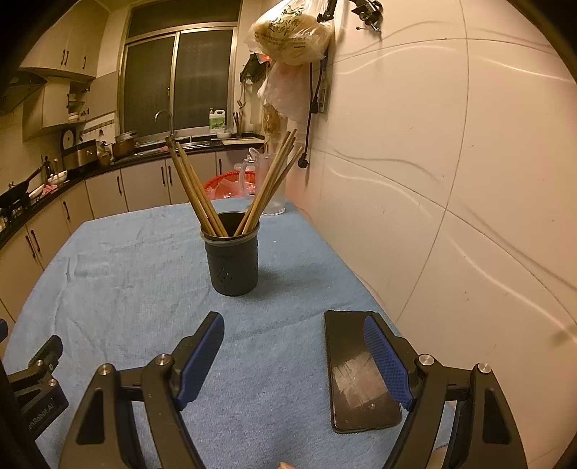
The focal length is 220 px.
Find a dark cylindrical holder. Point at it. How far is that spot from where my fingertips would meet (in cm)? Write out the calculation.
Where the fingertips would meet: at (293, 315), depth ≈ 12.9 cm
Dark cylindrical holder: at (233, 258), depth ≈ 27.6 cm
Forward = object depth - fingertip depth = 27.6 - 12.9 = 14.7 cm
Right of the fingertips ≈ -7.6 cm
Down from the fingertips ≈ -3.2 cm
Straight-line distance = sqrt(forward^2 + right^2 + down^2) = sqrt(14.7^2 + (-7.6)^2 + (-3.2)^2) = 16.9 cm
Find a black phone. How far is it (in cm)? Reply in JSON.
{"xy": [363, 404], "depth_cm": 17.9}
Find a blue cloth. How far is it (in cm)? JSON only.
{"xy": [127, 287], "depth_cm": 29.5}
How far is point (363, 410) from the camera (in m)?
0.174
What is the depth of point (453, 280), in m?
0.277
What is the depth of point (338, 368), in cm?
21.7
